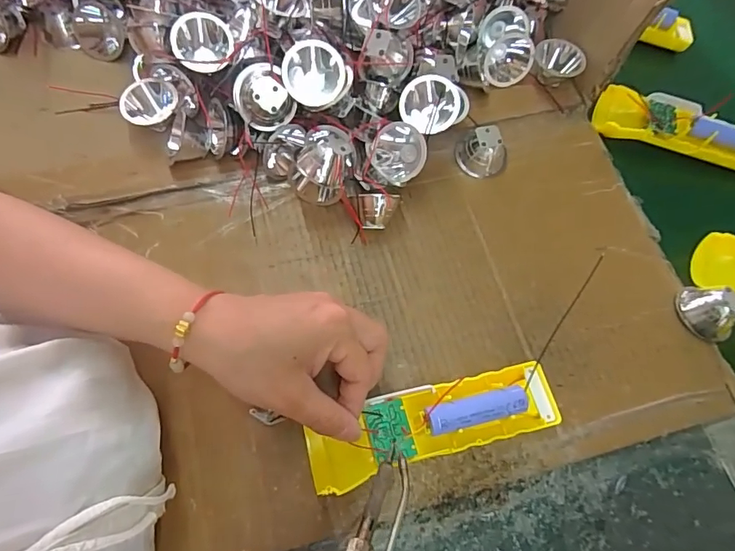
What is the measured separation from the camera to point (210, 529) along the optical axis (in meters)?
0.28

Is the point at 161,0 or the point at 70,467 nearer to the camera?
the point at 70,467

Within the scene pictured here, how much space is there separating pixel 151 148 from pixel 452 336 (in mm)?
271

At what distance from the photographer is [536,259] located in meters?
0.36

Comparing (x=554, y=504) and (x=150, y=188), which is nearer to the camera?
(x=554, y=504)

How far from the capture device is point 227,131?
348 mm

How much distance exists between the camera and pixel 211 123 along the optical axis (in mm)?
354

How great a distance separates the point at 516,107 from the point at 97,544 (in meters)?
0.41

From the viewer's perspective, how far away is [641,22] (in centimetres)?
34.0

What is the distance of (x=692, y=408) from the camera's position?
31.5 cm

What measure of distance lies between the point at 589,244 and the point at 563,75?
0.15 metres

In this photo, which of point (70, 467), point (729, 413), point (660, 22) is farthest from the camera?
point (660, 22)

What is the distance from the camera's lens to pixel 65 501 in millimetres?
194

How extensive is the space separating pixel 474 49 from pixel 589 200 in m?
0.15

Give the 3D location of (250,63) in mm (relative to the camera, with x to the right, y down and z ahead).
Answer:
(-82, -148, 326)

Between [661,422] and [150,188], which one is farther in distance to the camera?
[150,188]

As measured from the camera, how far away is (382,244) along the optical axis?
36.2 cm

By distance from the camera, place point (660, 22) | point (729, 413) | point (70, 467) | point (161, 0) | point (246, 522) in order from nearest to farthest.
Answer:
point (70, 467) < point (246, 522) < point (729, 413) < point (161, 0) < point (660, 22)

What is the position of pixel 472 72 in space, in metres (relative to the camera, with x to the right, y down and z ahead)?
(0.087, -0.169, 0.392)

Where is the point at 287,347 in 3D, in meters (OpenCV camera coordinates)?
(-0.042, 0.037, 0.243)

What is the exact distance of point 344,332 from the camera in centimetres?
25.5

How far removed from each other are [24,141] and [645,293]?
1.558 ft

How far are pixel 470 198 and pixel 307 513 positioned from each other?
260mm
